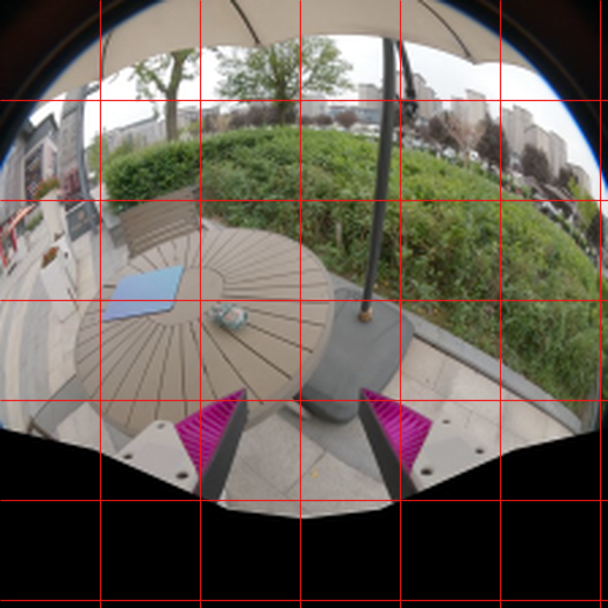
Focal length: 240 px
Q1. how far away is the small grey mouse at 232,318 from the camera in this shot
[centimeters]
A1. 50.0

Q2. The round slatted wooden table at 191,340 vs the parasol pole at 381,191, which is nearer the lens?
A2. round slatted wooden table

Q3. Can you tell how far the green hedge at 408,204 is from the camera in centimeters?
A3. 141.3

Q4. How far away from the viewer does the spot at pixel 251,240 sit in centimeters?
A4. 81.4

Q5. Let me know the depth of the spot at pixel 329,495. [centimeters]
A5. 81.7

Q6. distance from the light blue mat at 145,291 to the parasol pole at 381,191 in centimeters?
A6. 92.1

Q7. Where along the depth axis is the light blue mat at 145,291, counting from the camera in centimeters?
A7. 59.7

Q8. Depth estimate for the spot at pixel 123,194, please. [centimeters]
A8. 242.4

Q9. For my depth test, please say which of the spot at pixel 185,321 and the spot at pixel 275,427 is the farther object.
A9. spot at pixel 275,427

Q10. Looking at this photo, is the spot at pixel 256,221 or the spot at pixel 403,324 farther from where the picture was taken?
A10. spot at pixel 256,221

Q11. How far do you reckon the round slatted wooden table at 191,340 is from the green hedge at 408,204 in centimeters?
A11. 153.5

